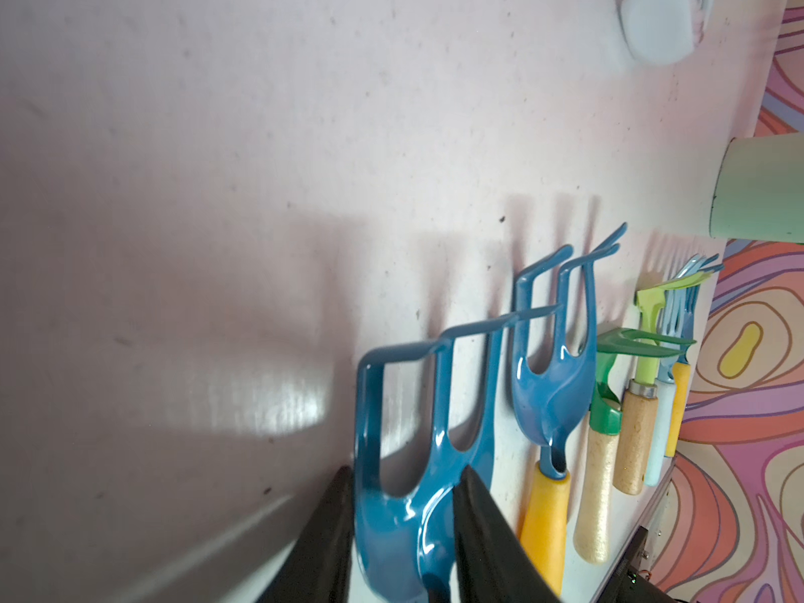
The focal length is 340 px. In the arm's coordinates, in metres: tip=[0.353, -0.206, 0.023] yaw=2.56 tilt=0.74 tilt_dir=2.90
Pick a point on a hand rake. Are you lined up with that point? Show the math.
Hand rake: pixel (391, 517)
Where the gripper would land if it went straight down: (384, 470)
Error right in the picture ≈ 0.000 m
Error up in the picture ≈ -0.015 m
Picture right, in the arm's axes = (cos(yaw), sin(yaw)) = (cos(2.56), sin(2.56)) = (-0.836, 0.549)
Picture up, in the arm's axes = (-sin(yaw), cos(yaw)) = (-0.549, -0.836)
Move = error right × picture right + error up × picture up = 0.000 × (-0.836, 0.549) + (-0.015) × (-0.549, -0.836) = (0.008, 0.013) m
Goal = tip + move = (0.353, -0.206) + (0.008, 0.013) = (0.361, -0.193) m
Distance to move = √(0.008² + 0.013²) = 0.015 m
Lined up (within 0.02 m)? 0.015 < 0.02, so yes
